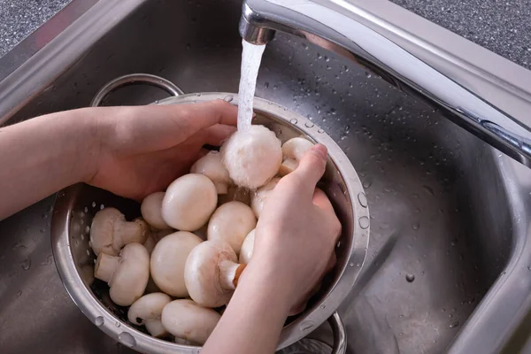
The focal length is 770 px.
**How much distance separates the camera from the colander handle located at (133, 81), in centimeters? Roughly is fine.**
I'd say 71 cm.

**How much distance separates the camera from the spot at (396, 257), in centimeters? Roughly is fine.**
I'd say 75 cm.

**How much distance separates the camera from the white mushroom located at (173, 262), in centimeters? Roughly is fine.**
I'd say 64 cm.

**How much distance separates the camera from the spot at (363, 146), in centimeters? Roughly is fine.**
I'd say 79 cm.

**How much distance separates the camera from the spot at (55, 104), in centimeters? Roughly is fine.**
I'd say 71 cm.

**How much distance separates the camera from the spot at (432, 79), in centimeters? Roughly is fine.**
I'd say 52 cm.

